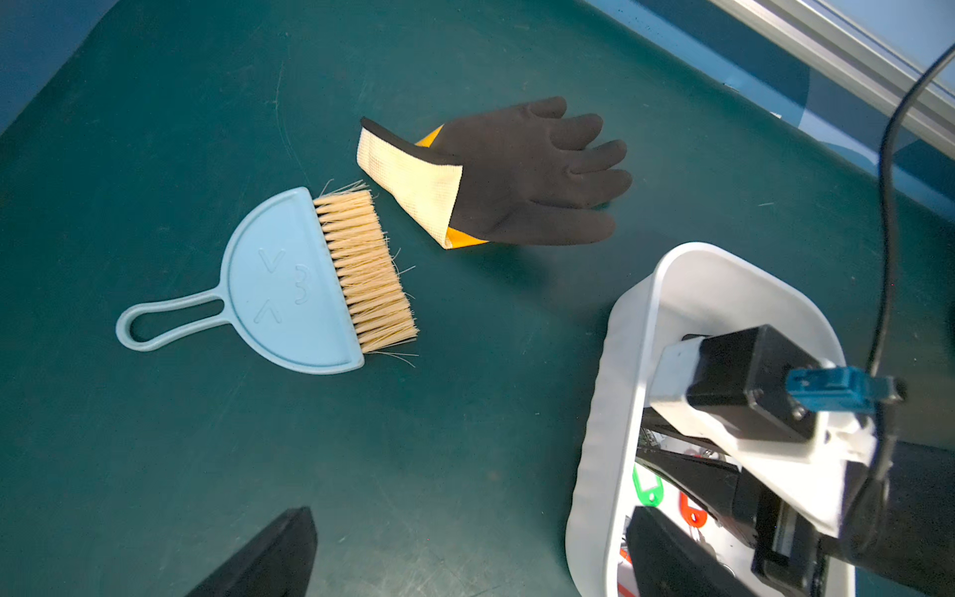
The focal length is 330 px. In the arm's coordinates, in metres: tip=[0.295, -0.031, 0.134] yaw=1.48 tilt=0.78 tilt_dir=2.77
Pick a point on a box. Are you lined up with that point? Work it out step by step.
Box: at (599, 413)
Spot straight below the gripper: (422, 457)
Error right in the picture ≈ 0.113 m
Error up in the picture ≈ 0.024 m
Picture right, in the arm's axes = (cos(yaw), sin(yaw)) = (cos(1.48), sin(1.48)) = (0.091, 0.996)
Picture up, in the arm's axes = (-sin(yaw), cos(yaw)) = (-0.996, 0.091)
Move = error right · picture right + error up · picture up = 0.113 · (0.091, 0.996) + 0.024 · (-0.996, 0.091) = (-0.014, 0.115) m
Goal = tip + move = (0.295, -0.031) + (-0.014, 0.115) = (0.281, 0.084) m
Length of the move = √((-0.014)² + 0.115²) = 0.116 m
Lined up (within 0.02 m)? 0.116 ≥ 0.02, so no
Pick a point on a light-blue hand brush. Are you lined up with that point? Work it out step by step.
Light-blue hand brush: at (300, 289)
Spot straight below the gripper: (422, 457)
Error right in the picture ≈ -0.080 m
Error up in the picture ≈ 0.096 m
Picture right, in the arm's axes = (cos(yaw), sin(yaw)) = (cos(1.48), sin(1.48)) = (0.091, 0.996)
Picture up, in the arm's axes = (-sin(yaw), cos(yaw)) = (-0.996, 0.091)
Move = error right · picture right + error up · picture up = -0.080 · (0.091, 0.996) + 0.096 · (-0.996, 0.091) = (-0.103, -0.071) m
Goal = tip + move = (0.295, -0.031) + (-0.103, -0.071) = (0.192, -0.102) m
Length of the move = √((-0.103)² + (-0.071)²) = 0.125 m
Lined up (within 0.02 m)? 0.125 ≥ 0.02, so no
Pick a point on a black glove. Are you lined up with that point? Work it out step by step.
Black glove: at (526, 175)
Spot straight below the gripper: (422, 457)
Error right in the picture ≈ 0.070 m
Error up in the picture ≈ 0.187 m
Picture right, in the arm's axes = (cos(yaw), sin(yaw)) = (cos(1.48), sin(1.48)) = (0.091, 0.996)
Picture up, in the arm's axes = (-sin(yaw), cos(yaw)) = (-0.996, 0.091)
Move = error right · picture right + error up · picture up = 0.070 · (0.091, 0.996) + 0.187 · (-0.996, 0.091) = (-0.180, 0.087) m
Goal = tip + move = (0.295, -0.031) + (-0.180, 0.087) = (0.115, 0.056) m
Length of the move = √((-0.180)² + 0.087²) = 0.200 m
Lined up (within 0.02 m)? 0.200 ≥ 0.02, so no
